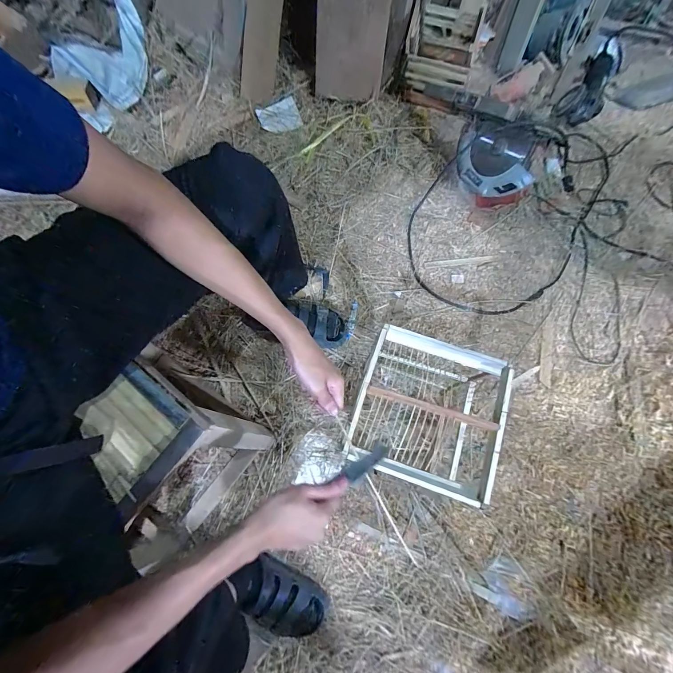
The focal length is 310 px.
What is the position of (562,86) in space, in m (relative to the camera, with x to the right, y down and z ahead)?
(0.745, -0.826, 1.030)

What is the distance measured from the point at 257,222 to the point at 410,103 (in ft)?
2.995

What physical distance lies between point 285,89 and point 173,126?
0.378 m

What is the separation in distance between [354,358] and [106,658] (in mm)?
665

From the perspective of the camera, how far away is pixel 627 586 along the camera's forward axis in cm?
68.9

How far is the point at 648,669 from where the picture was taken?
67.0cm

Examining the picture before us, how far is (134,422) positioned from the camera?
1.530 ft

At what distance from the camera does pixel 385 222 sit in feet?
3.069

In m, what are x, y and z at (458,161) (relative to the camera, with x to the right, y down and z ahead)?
(0.357, -0.511, 0.913)

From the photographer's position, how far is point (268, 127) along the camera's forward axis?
3.310 ft

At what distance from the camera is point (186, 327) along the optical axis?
0.831 m

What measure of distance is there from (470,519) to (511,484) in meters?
0.133

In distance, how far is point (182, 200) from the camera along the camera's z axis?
1.071ft

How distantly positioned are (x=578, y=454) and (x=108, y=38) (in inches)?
83.11

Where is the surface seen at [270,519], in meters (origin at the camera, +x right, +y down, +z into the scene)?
(-0.083, 0.230, 0.392)

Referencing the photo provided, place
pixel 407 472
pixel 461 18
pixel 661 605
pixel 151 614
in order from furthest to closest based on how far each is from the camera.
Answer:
pixel 461 18 > pixel 661 605 > pixel 407 472 > pixel 151 614

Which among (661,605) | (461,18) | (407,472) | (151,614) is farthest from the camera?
(461,18)

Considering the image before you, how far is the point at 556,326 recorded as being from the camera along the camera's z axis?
88.3cm

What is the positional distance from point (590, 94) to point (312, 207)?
0.905 meters

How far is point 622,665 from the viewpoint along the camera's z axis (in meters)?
0.673

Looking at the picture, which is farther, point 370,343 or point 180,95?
point 180,95

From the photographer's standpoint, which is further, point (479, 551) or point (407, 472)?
point (479, 551)

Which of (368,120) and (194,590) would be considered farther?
(368,120)
